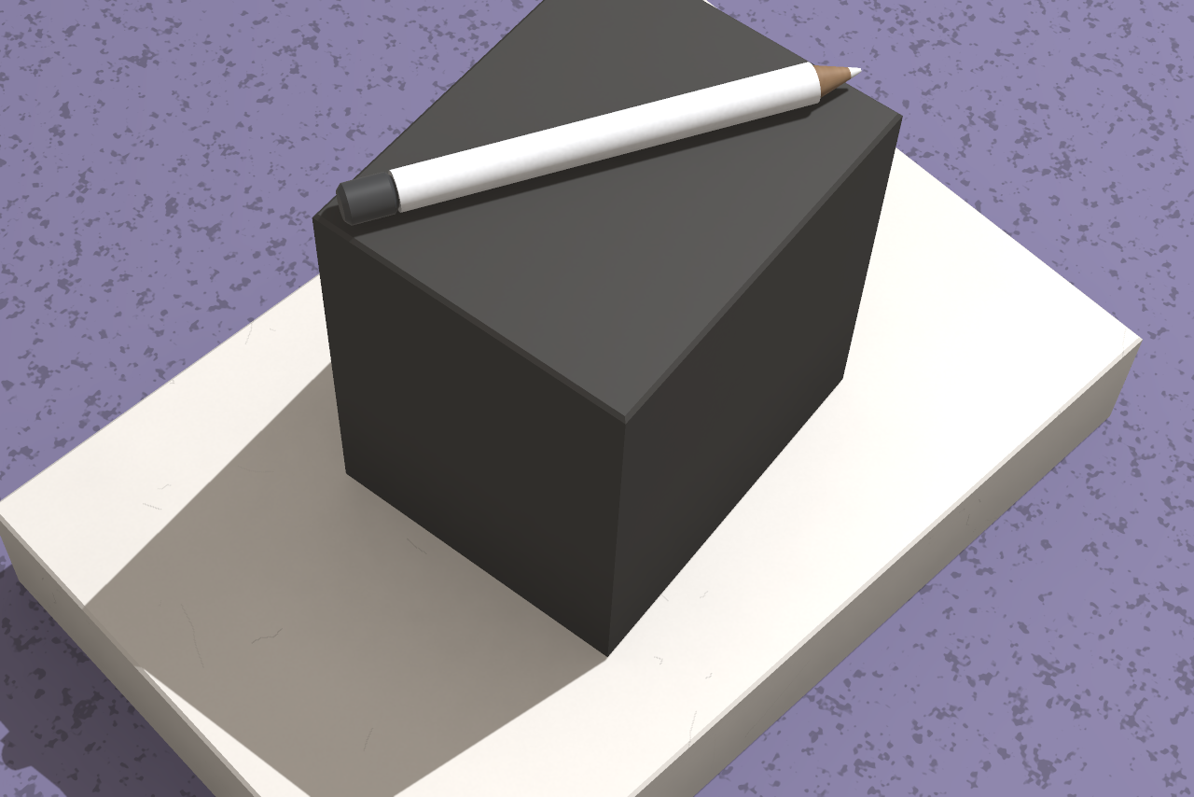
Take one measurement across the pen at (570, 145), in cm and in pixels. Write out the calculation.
Actual size ≈ 10.0 cm
Opposite edges: (338, 206), (860, 70)
Size in the image = √((860 - 338)² + (206 - 70)²) = 539 px
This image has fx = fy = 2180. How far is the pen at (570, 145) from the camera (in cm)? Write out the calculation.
Depth = focal length · actual size / size in the image = 2180 · 10.0 / 539 = 40.4 cm
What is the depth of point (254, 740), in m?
0.430
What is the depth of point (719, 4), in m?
0.585
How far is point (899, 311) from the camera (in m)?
0.491
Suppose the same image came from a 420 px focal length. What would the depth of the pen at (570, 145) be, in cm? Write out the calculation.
Depth = focal length · actual size / size in the image = 420 · 10.0 / 539 = 7.8 cm
